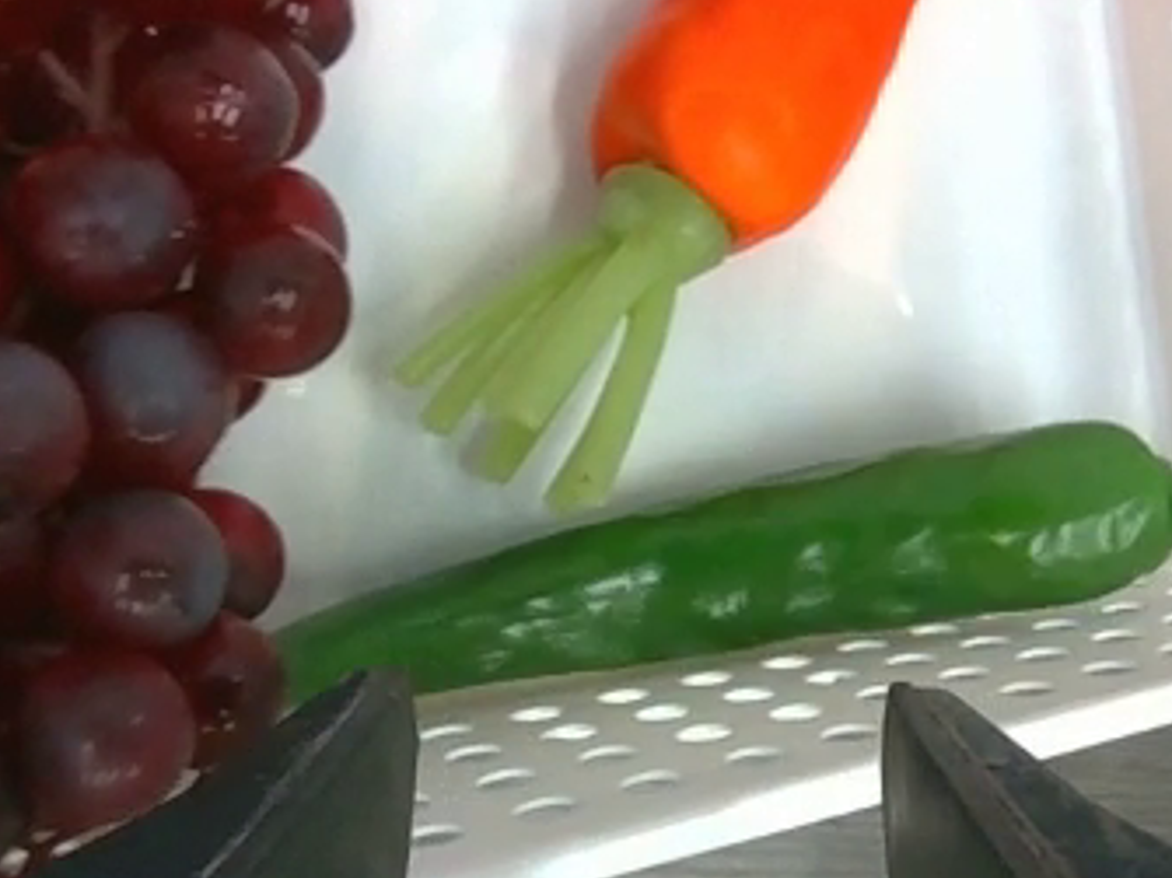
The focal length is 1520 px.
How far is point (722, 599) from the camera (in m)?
0.25
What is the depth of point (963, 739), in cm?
12.6
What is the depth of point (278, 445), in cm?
24.4
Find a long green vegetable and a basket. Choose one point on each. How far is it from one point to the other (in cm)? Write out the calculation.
Long green vegetable: pixel (1023, 522), depth ≈ 25.2 cm
Basket: pixel (1107, 124), depth ≈ 30.7 cm
Difference in the image plane ≈ 8.7 cm
Depth difference = 30.7 − 25.2 = 5.5 cm
Total distance = √(difference in the image plane² + depth difference²) = √(8.7² + 5.5²) = 10.3 cm
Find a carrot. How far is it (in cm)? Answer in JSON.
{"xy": [746, 78], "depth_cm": 23.3}
